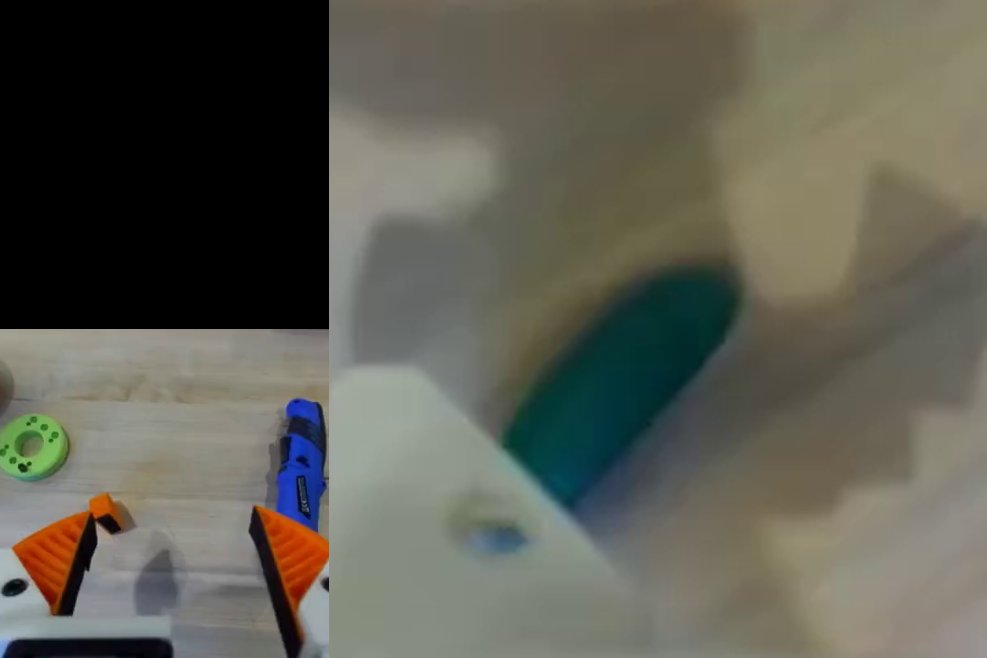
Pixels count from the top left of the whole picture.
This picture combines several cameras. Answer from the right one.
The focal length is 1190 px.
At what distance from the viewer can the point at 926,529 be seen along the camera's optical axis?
37.3cm

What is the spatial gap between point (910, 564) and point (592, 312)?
0.127 m

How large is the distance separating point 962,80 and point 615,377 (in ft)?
0.460

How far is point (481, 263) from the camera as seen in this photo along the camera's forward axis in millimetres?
334

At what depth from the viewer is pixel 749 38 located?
0.339 m

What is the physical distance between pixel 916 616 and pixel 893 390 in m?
0.071

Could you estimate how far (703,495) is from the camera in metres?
0.357

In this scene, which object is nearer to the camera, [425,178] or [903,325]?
[425,178]

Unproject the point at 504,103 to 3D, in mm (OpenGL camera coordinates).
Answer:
(-43, 63, -329)

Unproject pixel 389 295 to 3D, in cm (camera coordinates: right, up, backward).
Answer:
(-7.5, 0.9, -33.1)

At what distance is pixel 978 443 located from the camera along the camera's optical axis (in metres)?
0.373

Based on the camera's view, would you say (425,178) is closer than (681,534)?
Yes

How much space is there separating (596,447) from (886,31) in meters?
0.149

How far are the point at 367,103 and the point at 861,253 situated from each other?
0.492ft

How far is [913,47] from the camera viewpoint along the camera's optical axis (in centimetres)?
35.0

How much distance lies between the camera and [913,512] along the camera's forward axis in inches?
14.62

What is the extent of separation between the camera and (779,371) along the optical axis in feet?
1.170

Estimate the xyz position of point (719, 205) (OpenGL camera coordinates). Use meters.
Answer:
(0.018, 0.036, -0.346)

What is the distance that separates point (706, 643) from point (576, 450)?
86 mm

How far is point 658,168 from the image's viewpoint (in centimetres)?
34.0
